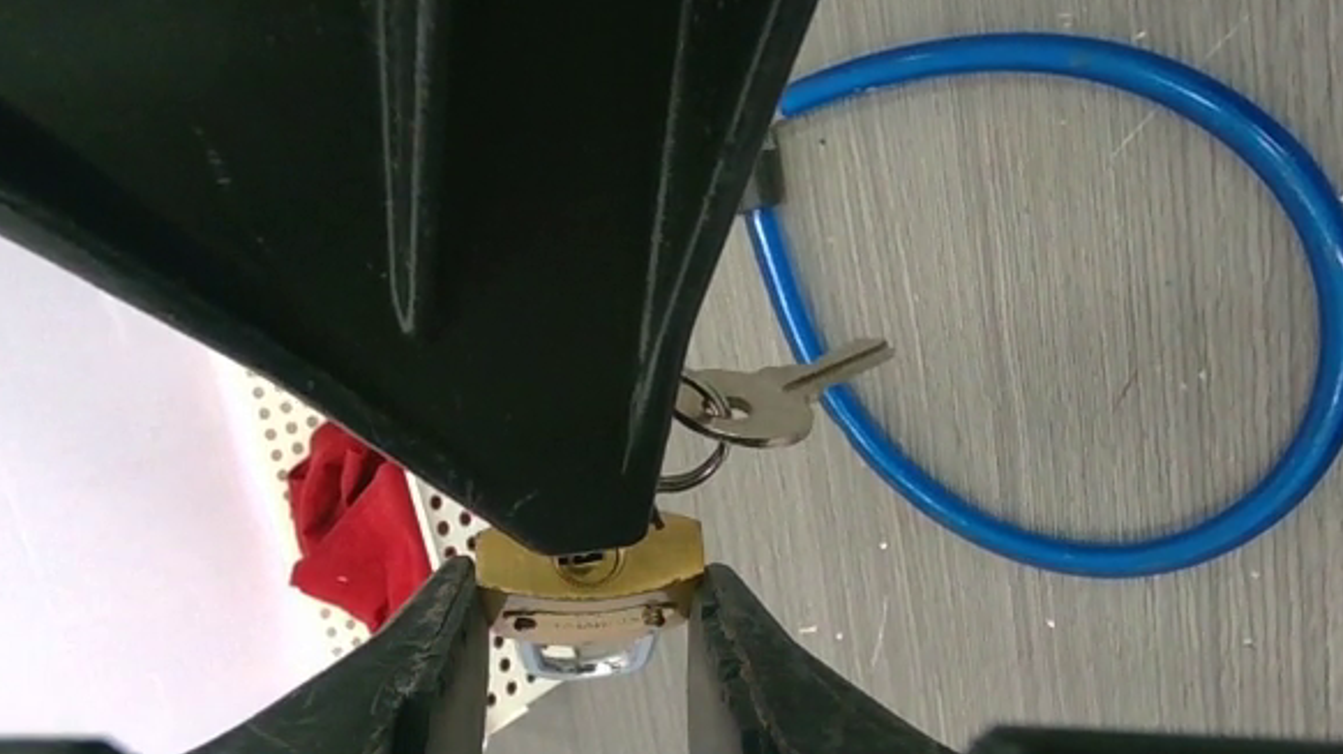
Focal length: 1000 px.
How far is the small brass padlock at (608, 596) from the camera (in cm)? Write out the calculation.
Actual size ≈ 2.7 cm
Edges: (488, 609), (694, 587)
Apparent size = √((694 - 488)² + (609 - 587)²) = 207 px
Depth = focal length × actual size / apparent size = 1000 × 2.7 / 207 = 13.0 cm
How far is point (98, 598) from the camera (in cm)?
63.5
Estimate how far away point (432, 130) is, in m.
0.070
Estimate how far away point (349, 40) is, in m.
0.065
